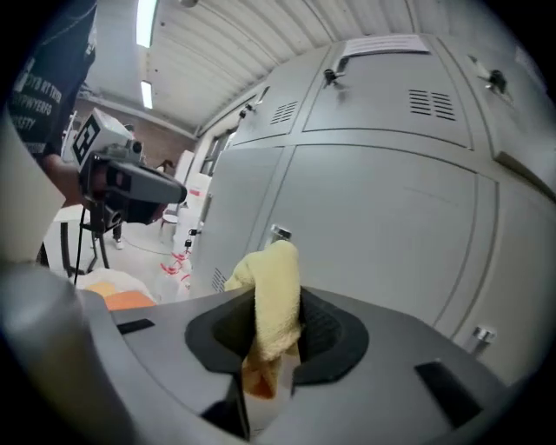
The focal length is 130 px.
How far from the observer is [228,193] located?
12.84 inches

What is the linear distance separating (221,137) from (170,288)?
12.233 feet

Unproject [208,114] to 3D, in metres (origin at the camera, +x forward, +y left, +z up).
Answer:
(2.642, 1.878, 2.823)

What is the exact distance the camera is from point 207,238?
0.359 m

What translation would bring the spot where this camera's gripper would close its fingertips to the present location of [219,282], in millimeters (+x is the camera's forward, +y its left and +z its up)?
(193, 145, -102)

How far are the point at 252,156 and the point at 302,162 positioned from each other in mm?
152

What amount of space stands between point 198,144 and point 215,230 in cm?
458.4

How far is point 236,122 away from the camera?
2274 millimetres

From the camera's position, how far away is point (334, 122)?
0.176 metres

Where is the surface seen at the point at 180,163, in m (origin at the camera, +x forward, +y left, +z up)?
(2.918, 2.701, 1.565)

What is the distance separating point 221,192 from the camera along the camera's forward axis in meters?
0.347

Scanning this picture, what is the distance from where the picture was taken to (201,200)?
1489 millimetres

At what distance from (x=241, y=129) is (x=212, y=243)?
0.385 metres

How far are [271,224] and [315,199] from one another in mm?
86

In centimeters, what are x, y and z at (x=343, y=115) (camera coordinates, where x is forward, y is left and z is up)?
(16.6, -10.4, 17.2)

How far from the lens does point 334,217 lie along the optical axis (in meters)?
0.157

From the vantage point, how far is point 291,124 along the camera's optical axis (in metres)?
0.237

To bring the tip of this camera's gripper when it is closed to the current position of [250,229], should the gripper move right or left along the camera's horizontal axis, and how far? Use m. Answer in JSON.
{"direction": "left", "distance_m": 0.049}

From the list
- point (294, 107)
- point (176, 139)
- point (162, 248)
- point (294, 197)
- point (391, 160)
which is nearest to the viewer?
point (391, 160)

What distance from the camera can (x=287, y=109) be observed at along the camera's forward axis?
0.840 ft

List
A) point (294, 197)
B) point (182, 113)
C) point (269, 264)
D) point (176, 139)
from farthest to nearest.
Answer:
point (176, 139) → point (182, 113) → point (294, 197) → point (269, 264)

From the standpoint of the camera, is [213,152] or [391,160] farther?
[213,152]

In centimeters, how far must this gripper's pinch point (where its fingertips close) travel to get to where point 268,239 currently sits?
11.8

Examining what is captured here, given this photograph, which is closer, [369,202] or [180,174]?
[369,202]

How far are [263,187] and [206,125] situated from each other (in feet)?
14.285

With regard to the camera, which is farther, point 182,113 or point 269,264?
point 182,113

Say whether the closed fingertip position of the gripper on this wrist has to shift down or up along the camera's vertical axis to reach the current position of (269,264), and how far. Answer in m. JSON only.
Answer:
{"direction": "up", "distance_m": 0.020}
